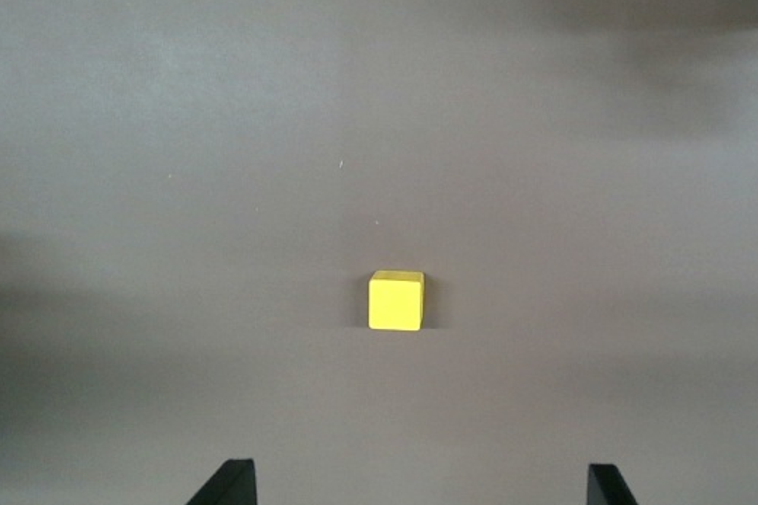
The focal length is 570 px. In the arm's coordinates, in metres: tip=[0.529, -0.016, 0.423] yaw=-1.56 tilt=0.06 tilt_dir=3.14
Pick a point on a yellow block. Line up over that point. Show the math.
Yellow block: at (397, 291)
Spot straight below the gripper: (449, 259)
Offset right in the picture ≈ -0.050 m
Offset up in the picture ≈ -0.023 m
Picture right, in the arm's axes = (cos(yaw), sin(yaw)) = (cos(-1.56), sin(-1.56)) = (0.011, -1.000)
Picture up, in the arm's axes = (-sin(yaw), cos(yaw)) = (1.000, 0.011)
Move = offset right × picture right + offset up × picture up = -0.050 × (0.011, -1.000) + (-0.023) × (1.000, 0.011) = (-0.024, 0.050) m
Target = tip + move = (0.529, -0.016) + (-0.024, 0.050) = (0.505, 0.034) m
Distance to move = √((-0.024)² + 0.050²) = 0.055 m
Already lined up (within 0.02 m)? 0.055 ≥ 0.02, so no
